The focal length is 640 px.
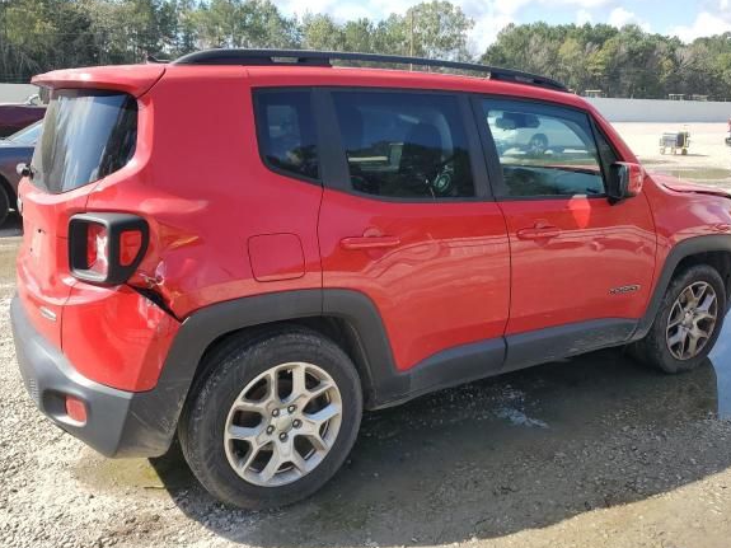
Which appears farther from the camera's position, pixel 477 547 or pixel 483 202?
pixel 483 202

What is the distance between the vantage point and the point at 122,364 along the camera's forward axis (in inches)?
94.0

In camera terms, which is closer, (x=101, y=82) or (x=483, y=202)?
(x=101, y=82)

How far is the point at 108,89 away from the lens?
2517 millimetres

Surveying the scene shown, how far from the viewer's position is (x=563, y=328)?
3.52m

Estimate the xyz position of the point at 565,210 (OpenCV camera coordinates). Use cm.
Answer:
(106, -34, 339)

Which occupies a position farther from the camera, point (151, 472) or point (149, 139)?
point (151, 472)

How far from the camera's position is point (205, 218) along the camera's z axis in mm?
2396

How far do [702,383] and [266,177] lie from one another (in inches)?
129

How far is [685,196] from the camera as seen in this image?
3.95 metres

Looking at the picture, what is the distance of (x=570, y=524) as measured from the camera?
8.97 ft

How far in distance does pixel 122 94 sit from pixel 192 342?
98 cm

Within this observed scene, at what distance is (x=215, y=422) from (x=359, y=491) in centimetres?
80

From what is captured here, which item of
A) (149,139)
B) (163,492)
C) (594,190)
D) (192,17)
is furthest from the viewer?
(192,17)

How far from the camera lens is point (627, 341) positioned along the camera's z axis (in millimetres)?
3935

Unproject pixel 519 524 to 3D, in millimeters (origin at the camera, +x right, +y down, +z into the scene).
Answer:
(661, 1075, 2733)

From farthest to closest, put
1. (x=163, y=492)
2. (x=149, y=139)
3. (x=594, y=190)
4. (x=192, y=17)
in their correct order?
(x=192, y=17) → (x=594, y=190) → (x=163, y=492) → (x=149, y=139)

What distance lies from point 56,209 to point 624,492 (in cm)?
275

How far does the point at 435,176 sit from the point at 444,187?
69mm

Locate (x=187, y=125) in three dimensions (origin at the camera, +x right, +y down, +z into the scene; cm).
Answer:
(-67, -56, 245)

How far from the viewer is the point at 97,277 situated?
2.35 m

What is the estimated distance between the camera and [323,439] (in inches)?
113

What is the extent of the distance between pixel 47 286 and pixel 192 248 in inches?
26.8
